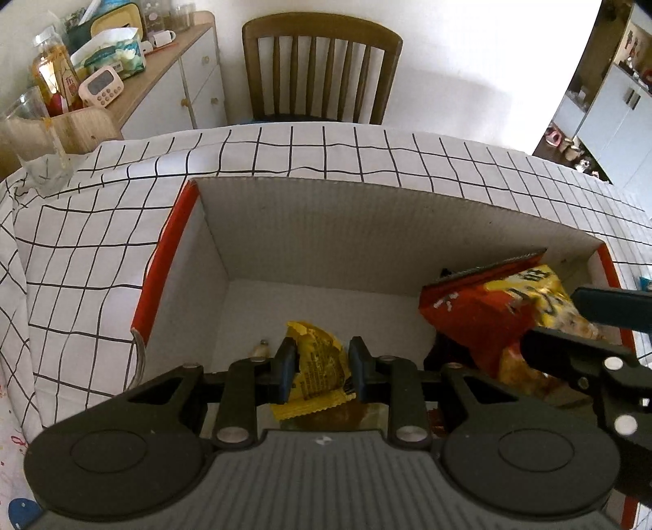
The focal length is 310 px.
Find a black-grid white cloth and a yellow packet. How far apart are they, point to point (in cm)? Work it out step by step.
Black-grid white cloth: at (75, 251), depth: about 23.5 cm
Yellow packet: at (322, 383), depth: about 13.7 cm
Gap across the image: about 26.1 cm
Depth gap = 23.5 - 13.7 = 9.8 cm
Total distance = sqrt(gap across the image^2 + depth gap^2) = sqrt(26.1^2 + 9.8^2) = 27.9 cm
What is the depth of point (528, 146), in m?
1.01
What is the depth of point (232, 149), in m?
0.30
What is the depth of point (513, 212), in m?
0.15
